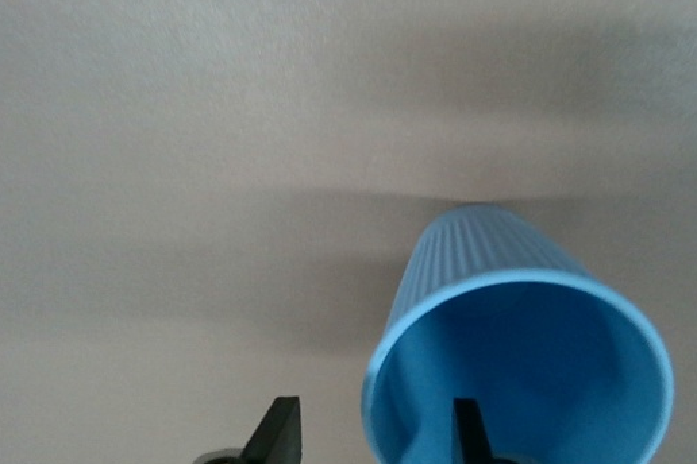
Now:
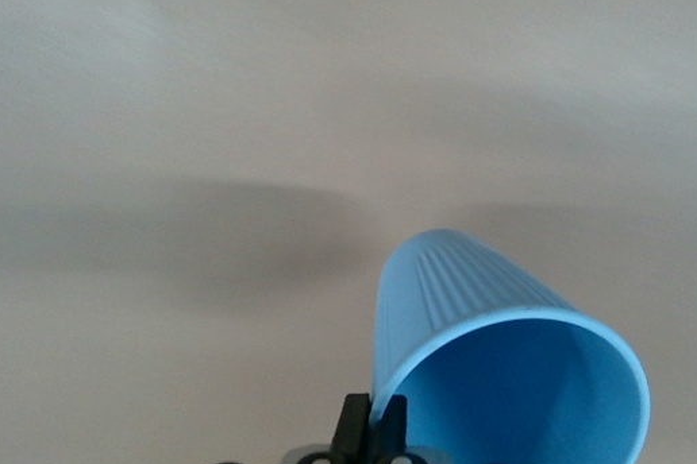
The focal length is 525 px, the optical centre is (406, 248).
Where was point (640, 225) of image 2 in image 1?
out of view
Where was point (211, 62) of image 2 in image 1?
[665, 78]
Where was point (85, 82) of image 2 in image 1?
[503, 116]
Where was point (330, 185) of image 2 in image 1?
out of view
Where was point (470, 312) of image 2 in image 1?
moved
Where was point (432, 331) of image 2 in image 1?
moved
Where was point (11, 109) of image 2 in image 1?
[411, 156]
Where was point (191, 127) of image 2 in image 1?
[623, 165]
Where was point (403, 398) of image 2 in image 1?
on the gripper
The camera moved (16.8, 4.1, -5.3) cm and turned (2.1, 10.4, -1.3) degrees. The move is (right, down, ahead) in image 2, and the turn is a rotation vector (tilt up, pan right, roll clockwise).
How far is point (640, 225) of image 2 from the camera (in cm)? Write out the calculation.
Same point in image 1: out of view, so can't triangulate
Depth ~ 34.8 cm
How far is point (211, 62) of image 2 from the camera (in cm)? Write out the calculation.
Same point in image 1: (665, 78)
Lens distortion: small
With the camera's turn undone = (665, 78) rotated by (-2.1, -10.4, 1.3) degrees = (556, 114)
Parallax in x = 556 - 211 = 345 px
Pixels from centre = 556 - 406 = 150 px
Depth = (focal length * move right - pixels from centre * move ahead) / parallax = (525 * 16.8 - 150 * (-5.3)) / 345 = (8820 - (-795)) / 345 = 9615 / 345 = 27.9 cm
